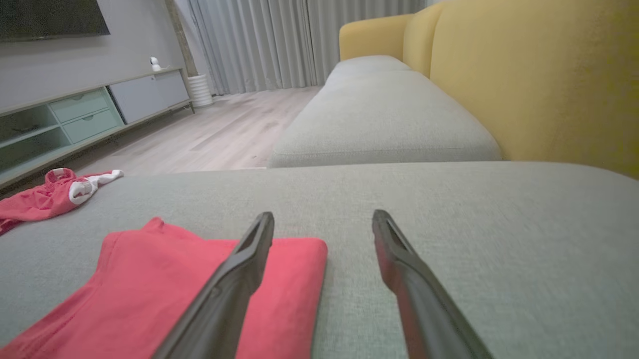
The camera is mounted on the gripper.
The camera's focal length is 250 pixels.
Tell me how much more distant pixel (159, 33) is than pixel (447, 100).
Answer:
199 cm.
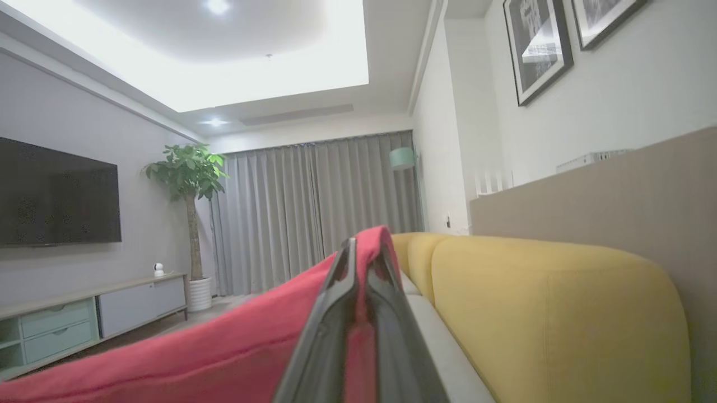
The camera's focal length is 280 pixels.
Tell me how much more distant pixel (197, 123) is than pixel (85, 129).
Answer:
137 cm.
